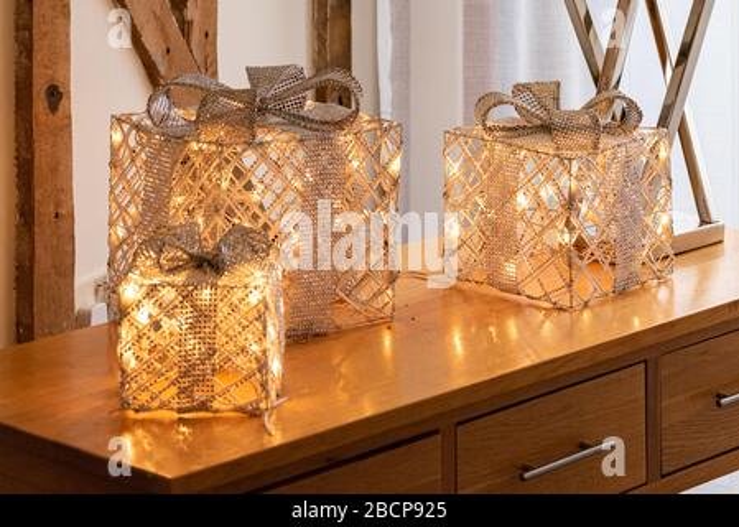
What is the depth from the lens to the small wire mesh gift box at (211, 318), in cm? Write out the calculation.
Edges: (190, 223), (190, 414)
True size across the view ≈ 21.5 cm
Size in pixels = 414 - 223 = 191 px
Focal length ≈ 2220 px
Depth = focal length × true size / size in pixels = 2220 × 21.5 / 191 = 249.9 cm
